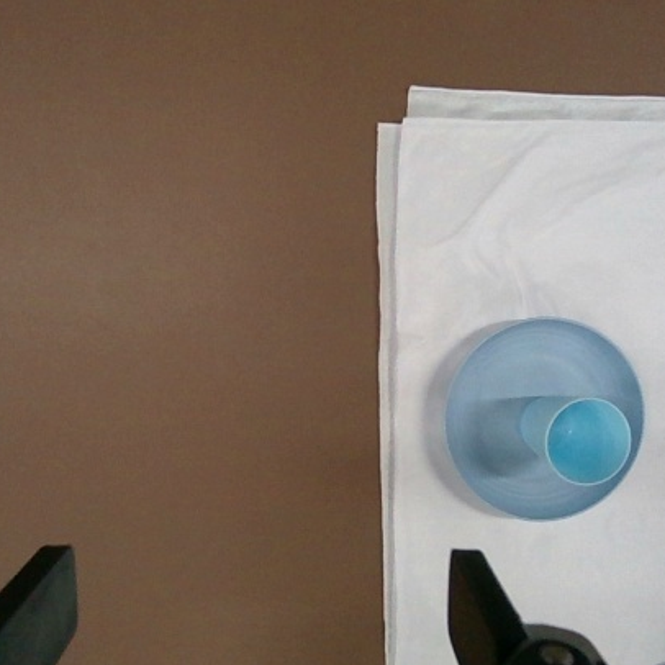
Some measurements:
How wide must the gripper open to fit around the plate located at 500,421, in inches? 8 in.
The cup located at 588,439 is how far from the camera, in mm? 586 mm.
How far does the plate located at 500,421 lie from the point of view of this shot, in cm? 63 cm.
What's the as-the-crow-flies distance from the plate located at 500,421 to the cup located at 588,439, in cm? 8 cm.
